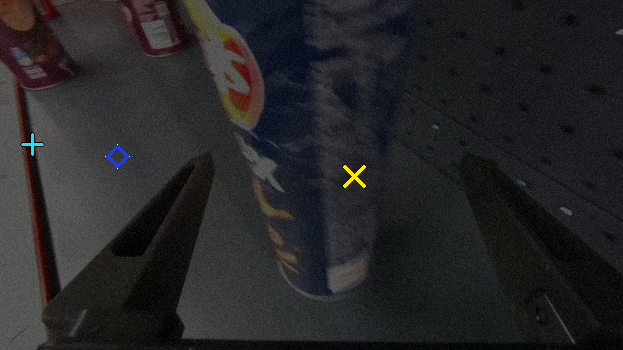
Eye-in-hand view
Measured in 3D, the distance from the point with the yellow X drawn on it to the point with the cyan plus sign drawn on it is 38 cm.
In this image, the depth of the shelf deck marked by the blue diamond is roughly 32 cm.
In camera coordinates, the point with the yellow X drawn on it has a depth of 12 cm.
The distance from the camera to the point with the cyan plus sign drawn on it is 34 cm.
